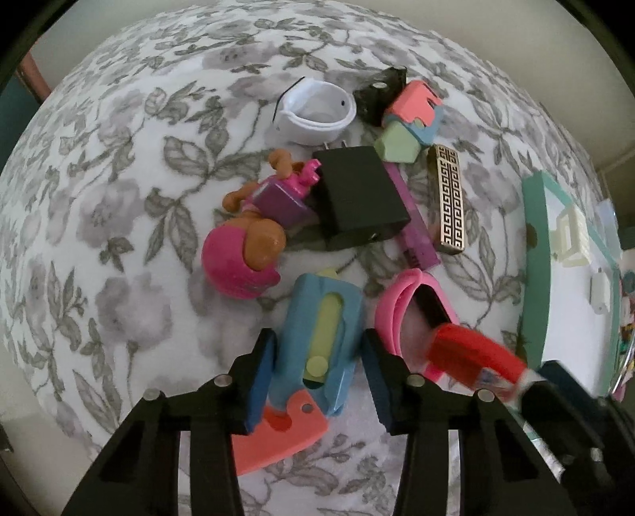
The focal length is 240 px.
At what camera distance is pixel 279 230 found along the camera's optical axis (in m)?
0.10

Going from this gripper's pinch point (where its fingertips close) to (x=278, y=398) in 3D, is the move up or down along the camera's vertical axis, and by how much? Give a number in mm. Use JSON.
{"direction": "down", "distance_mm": 26}

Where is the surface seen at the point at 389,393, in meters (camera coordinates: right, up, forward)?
(0.024, -0.040, 0.072)

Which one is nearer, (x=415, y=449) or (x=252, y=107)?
(x=415, y=449)

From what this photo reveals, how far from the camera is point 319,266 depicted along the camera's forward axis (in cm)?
13.7

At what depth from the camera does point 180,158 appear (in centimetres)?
14.1

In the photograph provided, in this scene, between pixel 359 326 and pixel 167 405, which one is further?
pixel 359 326

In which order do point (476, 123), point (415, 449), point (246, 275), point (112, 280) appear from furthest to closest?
1. point (476, 123)
2. point (112, 280)
3. point (246, 275)
4. point (415, 449)

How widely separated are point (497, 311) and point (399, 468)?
5.15 inches

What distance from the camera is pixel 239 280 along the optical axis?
0.331 feet

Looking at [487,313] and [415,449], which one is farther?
[487,313]

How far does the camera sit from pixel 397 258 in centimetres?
14.2

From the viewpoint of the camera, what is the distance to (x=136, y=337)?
0.12 meters

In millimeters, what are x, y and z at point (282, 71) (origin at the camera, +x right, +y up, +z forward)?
(-31, 183, 164)

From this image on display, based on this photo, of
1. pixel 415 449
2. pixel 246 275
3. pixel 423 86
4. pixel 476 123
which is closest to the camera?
pixel 415 449

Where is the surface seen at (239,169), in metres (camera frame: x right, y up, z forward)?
(-0.050, 0.067, 0.143)

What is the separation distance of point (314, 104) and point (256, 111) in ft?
0.15

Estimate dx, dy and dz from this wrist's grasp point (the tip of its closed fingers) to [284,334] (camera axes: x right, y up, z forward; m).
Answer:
(-0.015, 0.005, -0.015)

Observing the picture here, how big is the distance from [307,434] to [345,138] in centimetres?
18.4

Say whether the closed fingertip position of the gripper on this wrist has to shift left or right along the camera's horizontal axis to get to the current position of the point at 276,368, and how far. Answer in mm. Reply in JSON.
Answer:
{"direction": "left", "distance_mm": 19}

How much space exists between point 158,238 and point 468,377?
0.632ft

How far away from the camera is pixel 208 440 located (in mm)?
51

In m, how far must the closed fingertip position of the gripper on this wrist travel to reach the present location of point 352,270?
0.04

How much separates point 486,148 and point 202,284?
0.26m

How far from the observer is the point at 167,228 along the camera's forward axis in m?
0.13

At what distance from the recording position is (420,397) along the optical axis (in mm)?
66
